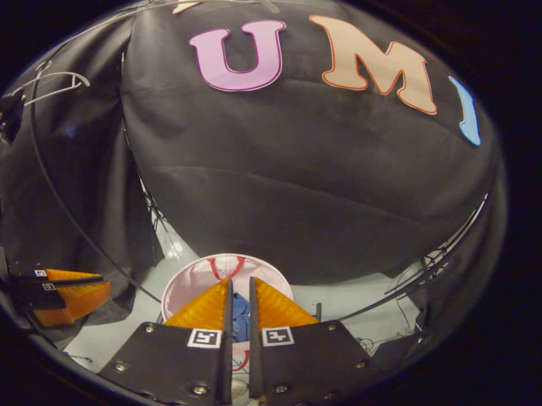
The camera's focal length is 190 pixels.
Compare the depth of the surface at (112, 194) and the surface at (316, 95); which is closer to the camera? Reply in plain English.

The surface at (316, 95), it seems.

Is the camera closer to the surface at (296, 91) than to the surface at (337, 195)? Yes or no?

yes

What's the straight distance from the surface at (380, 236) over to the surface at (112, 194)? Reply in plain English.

It comes to 99.1 centimeters.

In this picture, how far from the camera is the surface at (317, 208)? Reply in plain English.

The camera is 52.1 centimeters from the surface at (317, 208).

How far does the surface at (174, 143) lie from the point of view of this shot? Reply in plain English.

Estimated at 47.4 centimeters.

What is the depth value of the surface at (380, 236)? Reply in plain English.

Close to 53.1 centimeters.

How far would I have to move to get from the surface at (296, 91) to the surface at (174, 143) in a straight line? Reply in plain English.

approx 39.5 centimeters

